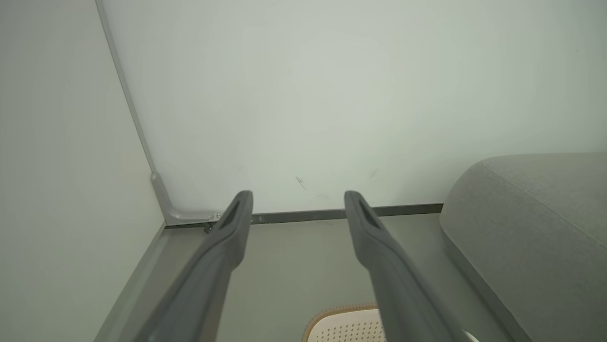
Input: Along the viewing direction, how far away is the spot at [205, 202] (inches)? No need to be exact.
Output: The depth is 34 inches.
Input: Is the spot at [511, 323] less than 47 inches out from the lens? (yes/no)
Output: Yes.
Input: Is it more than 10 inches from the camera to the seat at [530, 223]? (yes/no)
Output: Yes.
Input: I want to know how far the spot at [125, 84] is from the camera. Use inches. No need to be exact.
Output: Estimated at 26 inches.
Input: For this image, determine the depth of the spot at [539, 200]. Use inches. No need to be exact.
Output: Maybe 18 inches.
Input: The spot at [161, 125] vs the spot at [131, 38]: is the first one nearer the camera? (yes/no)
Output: No.
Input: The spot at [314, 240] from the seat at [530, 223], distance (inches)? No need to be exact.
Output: ~24 inches
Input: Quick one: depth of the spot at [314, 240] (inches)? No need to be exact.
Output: I'd estimate 33 inches.
